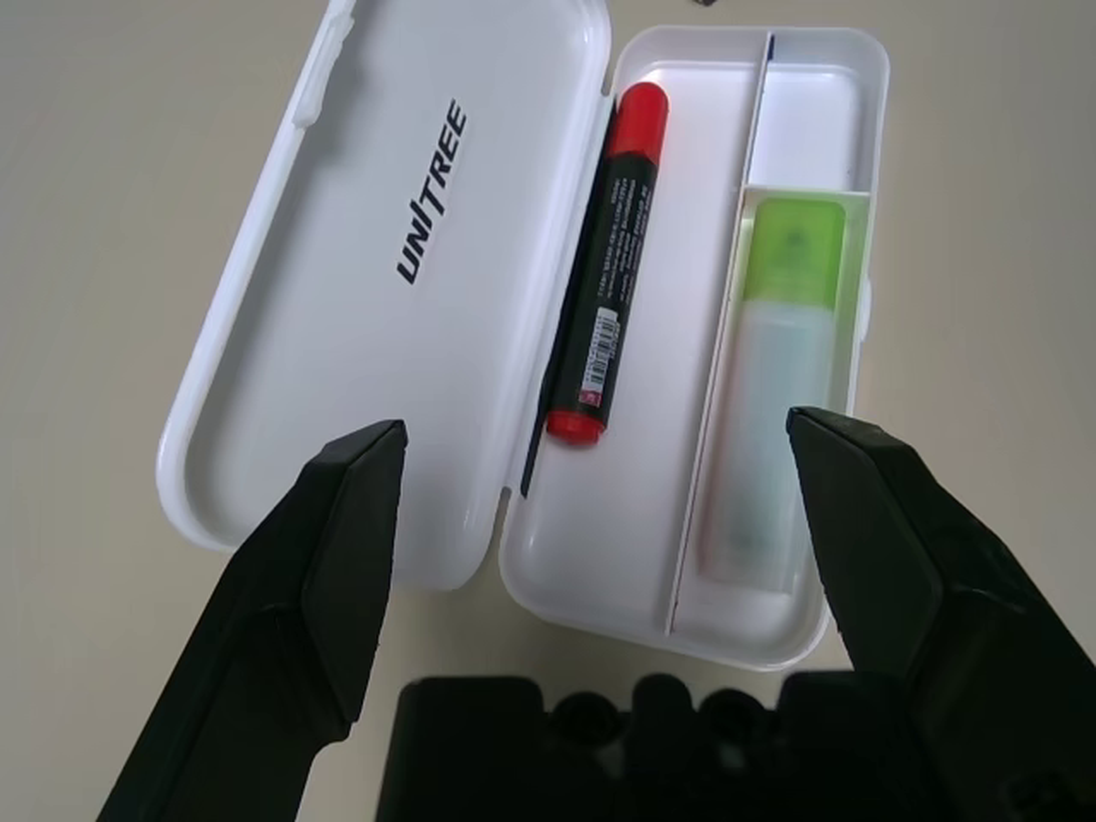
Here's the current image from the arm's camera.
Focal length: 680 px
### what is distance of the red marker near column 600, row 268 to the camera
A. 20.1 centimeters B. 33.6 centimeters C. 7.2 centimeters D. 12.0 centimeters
A.

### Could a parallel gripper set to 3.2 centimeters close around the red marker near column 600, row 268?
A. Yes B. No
A.

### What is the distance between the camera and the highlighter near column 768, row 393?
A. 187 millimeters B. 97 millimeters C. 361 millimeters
A.

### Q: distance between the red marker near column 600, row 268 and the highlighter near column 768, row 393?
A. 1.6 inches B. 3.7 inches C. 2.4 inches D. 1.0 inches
C.

